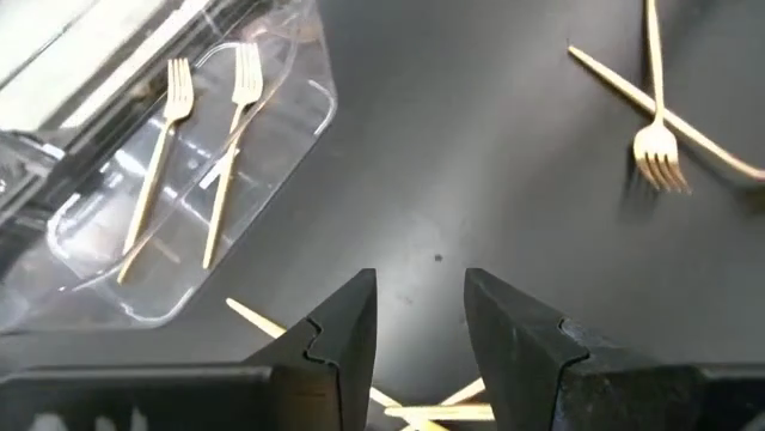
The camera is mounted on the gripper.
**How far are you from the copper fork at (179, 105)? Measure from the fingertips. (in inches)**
Around 12.2 inches, I'd say.

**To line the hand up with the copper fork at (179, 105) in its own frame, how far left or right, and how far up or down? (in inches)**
Move the gripper 7.4 inches to the left and 1.3 inches up.

